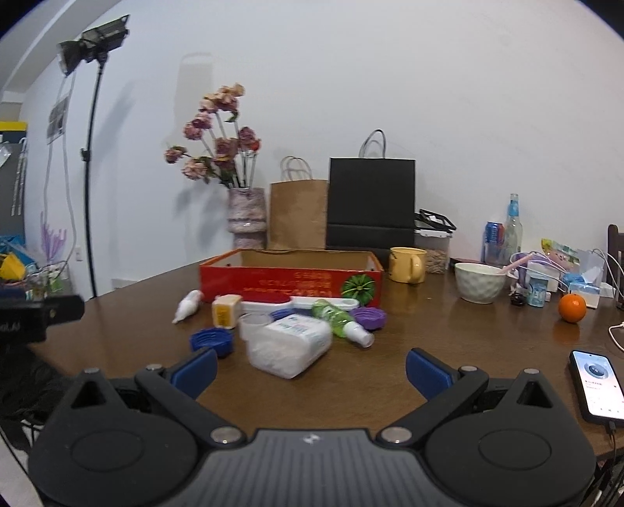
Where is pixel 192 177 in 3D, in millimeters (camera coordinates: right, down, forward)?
(-380, -327, 818)

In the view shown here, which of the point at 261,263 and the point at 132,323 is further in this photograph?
the point at 261,263

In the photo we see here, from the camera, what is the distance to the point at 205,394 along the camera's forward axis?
0.256m

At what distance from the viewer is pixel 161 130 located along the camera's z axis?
1.024 meters

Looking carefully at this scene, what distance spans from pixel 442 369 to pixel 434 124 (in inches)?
36.36

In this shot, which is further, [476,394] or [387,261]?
[387,261]

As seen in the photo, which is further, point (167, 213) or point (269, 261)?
point (167, 213)

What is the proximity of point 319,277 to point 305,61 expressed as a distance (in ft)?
2.788

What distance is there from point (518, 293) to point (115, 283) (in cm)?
171.3

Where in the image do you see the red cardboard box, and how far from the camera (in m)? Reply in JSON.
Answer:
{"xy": [288, 281], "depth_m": 0.489}

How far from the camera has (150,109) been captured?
1015 mm

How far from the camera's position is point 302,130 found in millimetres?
888

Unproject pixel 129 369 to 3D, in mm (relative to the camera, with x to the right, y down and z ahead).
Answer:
(-216, 104, 280)

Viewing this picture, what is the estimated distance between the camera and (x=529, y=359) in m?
0.299

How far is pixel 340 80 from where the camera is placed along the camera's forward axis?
2.656 feet

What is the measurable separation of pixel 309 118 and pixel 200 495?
1.020m

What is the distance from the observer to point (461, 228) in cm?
83.3

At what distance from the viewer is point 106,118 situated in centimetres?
109.4
